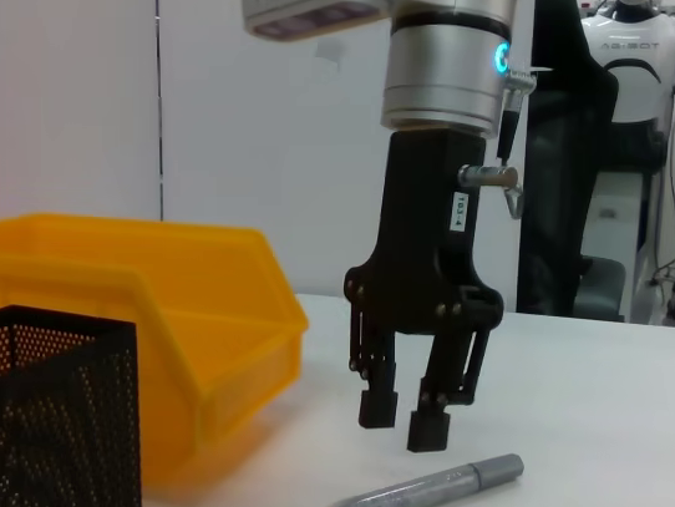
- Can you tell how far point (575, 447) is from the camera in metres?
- 0.460 m.
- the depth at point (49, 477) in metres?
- 0.275 m.
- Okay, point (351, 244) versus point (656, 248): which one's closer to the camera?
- Point (351, 244).
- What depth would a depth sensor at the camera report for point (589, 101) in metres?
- 1.466 m.
